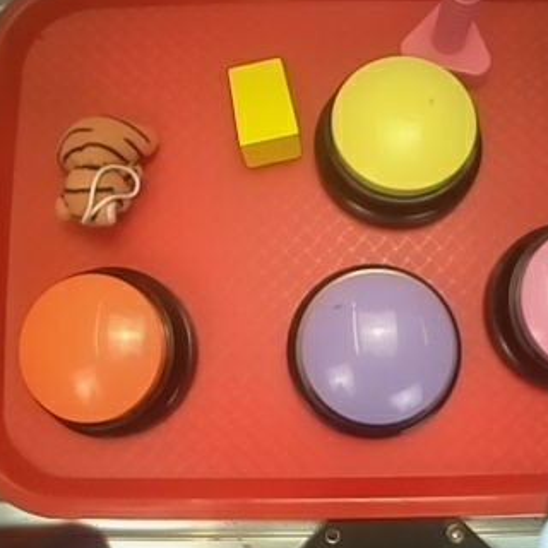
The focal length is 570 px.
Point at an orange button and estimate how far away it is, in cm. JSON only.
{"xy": [93, 336], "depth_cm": 25.7}
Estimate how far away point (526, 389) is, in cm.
29.3
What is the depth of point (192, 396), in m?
0.291
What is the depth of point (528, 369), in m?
0.282
